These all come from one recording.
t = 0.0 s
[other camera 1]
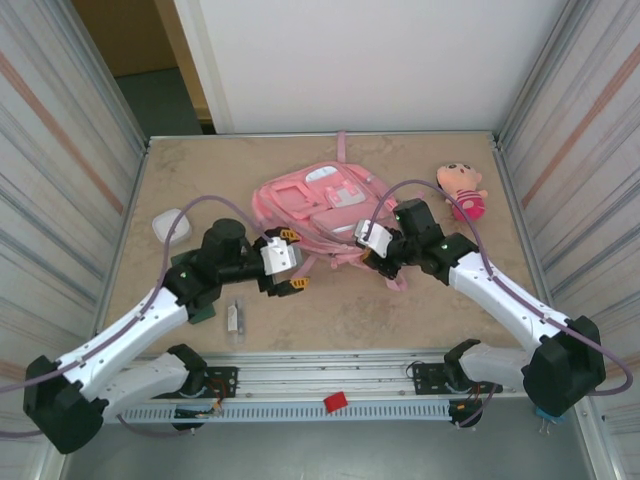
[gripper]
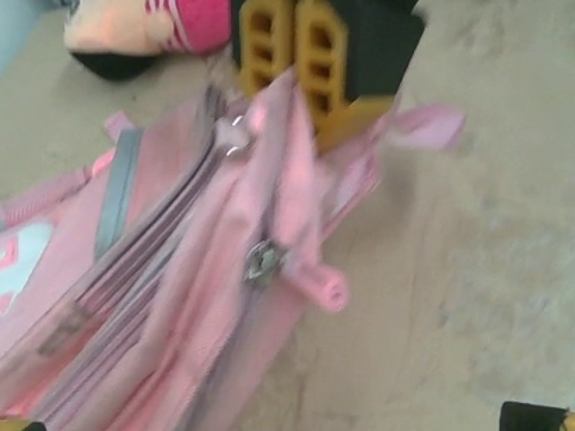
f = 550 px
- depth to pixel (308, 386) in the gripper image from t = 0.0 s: 32.2 cm
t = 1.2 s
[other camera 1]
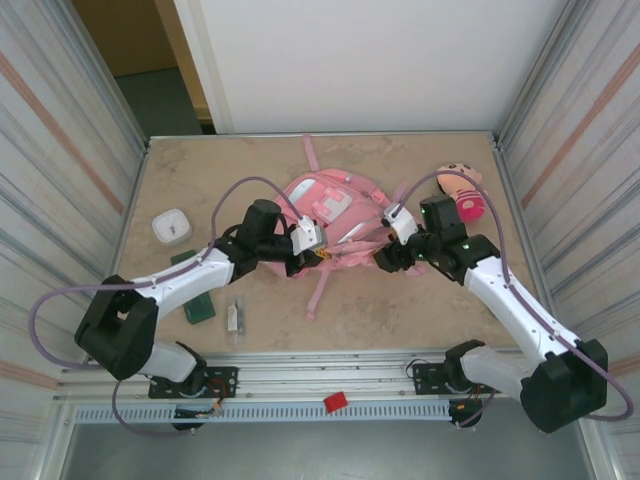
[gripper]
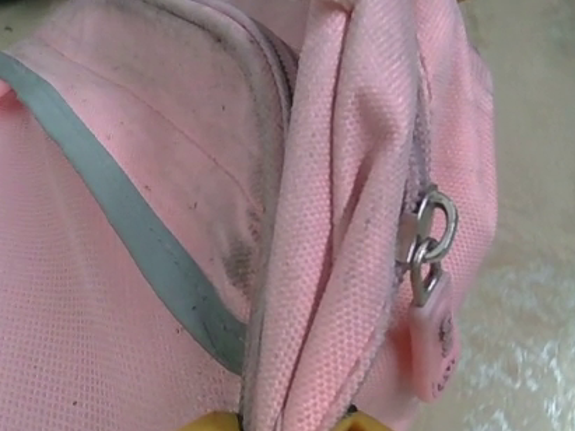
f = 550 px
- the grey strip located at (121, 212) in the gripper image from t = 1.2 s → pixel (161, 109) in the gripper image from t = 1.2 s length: 3.3 cm
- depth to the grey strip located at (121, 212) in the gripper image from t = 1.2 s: 15.6 cm
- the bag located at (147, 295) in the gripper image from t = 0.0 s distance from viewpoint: 17.9 cm
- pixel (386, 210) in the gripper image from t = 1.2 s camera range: 7.8 cm
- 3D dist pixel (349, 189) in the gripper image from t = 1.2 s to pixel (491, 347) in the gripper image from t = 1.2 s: 20.5 cm
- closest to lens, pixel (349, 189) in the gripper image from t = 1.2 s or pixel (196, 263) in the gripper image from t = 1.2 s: Pixel (349, 189) in the gripper image from t = 1.2 s
